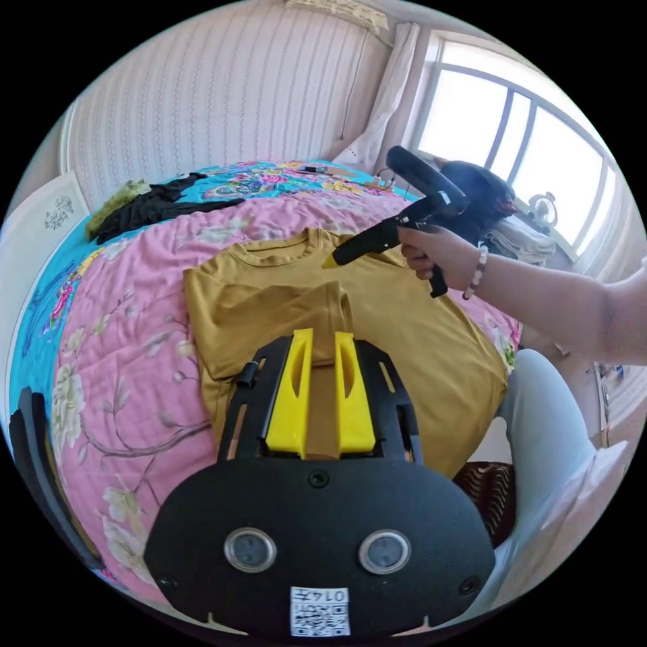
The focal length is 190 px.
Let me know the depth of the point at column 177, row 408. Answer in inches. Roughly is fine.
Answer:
7
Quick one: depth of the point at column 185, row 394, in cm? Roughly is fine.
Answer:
20
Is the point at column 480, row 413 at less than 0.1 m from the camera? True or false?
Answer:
False.
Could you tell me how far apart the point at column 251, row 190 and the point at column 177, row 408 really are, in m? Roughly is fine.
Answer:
1.12
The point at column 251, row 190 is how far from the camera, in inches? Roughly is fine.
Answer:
33
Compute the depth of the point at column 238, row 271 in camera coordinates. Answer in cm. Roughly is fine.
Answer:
36
